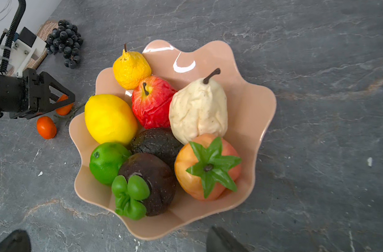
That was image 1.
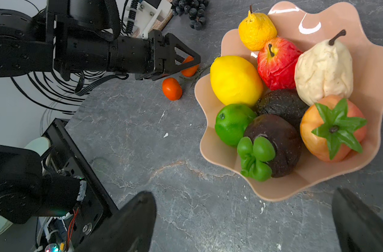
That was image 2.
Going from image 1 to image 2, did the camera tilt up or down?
down

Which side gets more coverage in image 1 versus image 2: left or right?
right

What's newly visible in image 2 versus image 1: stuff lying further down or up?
down

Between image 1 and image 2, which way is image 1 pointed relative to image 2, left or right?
right

